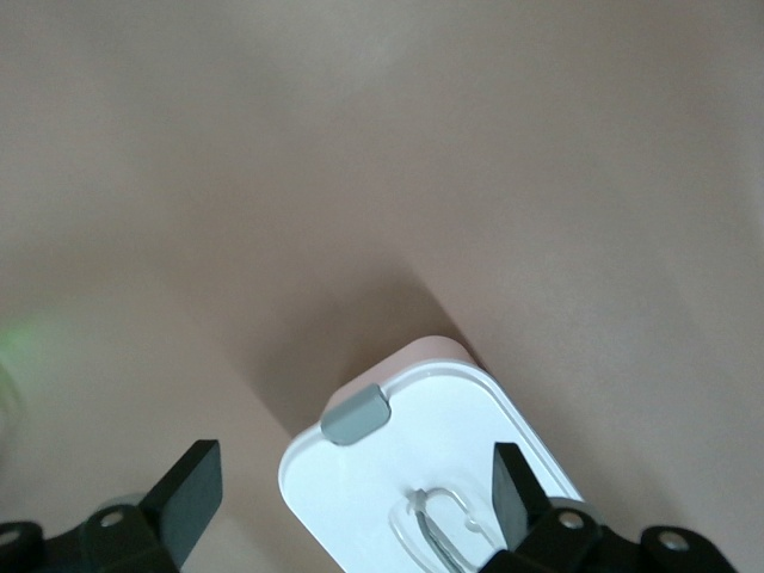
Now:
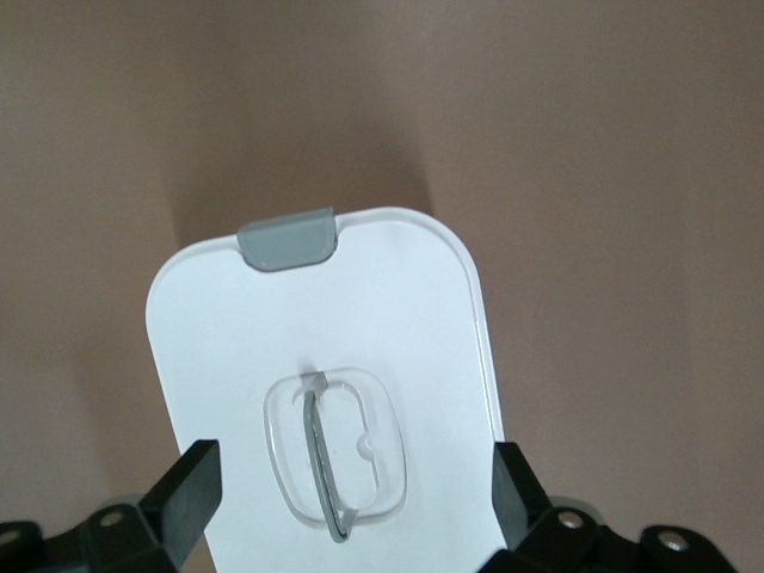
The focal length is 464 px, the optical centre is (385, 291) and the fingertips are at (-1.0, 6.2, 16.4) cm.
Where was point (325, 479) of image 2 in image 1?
[452, 561]
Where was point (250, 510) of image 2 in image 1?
out of view
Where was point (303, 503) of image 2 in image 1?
out of view
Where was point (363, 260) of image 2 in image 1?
[413, 411]
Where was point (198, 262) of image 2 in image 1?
[304, 455]
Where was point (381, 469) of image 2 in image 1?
[490, 533]
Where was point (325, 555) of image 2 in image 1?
out of view
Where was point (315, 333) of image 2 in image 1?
[403, 467]
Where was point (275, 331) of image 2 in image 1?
[374, 476]
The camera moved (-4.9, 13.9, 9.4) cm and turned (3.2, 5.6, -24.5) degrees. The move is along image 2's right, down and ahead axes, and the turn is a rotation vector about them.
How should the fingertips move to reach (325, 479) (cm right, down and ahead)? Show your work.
In image 1: (452, 561)
Lens distortion: small
Corrected for the turn = (452, 561) rotated by (-3.2, -5.6, 24.5) degrees = (281, 591)
Parallax in y = 591 - 479 = 112 px
Pixels from centre = 591 - 291 = 300 px
Depth = (focal length * move down - pixels from centre * move ahead) / parallax = (464 * 13.9 - 300 * 9.4) / 112 = (6449.6 - 2820) / 112 = 3629.6 / 112 = 32.4 cm
Right of the camera = (x - centre x) * depth / focal length = (325 - 385) * 32.4 / 464 = -4.2 cm
Down from the camera = (y - centre y) * depth / focal length = (479 - 291) * 32.4 / 464 = 13.1 cm
From the fingertips = (right, down, depth) - fingertips = (-4.2, 13.1, 32.4) - (-1.0, 6.2, 16.4) = (-3.2, 6.9, 16.0) cm
Would closing now pinch that exact spot? no
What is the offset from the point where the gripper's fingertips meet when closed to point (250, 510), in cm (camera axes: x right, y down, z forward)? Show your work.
In image 1: out of view, so can't triangulate
Estimated depth: about 35.2 cm
Right of the camera: about -10.4 cm
Down from the camera: about 16.7 cm
From the fingertips = (right, down, depth) - fingertips = (-10.4, 16.7, 35.2) - (-1.0, 6.2, 16.4) = (-9.4, 10.5, 18.8) cm
Would closing now pinch that exact spot? no
